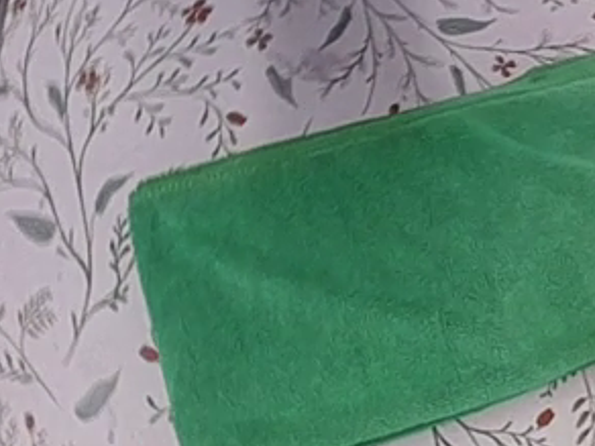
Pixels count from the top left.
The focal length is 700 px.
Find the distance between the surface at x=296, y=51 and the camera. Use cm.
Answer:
roughly 38.4 centimetres
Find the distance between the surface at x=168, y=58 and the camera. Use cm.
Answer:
roughly 39.0 centimetres
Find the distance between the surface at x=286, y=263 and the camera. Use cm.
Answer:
roughly 31.9 centimetres
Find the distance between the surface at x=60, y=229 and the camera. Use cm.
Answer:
roughly 35.3 centimetres
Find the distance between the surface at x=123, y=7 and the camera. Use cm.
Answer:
roughly 41.0 centimetres
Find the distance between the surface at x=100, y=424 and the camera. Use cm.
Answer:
roughly 31.1 centimetres
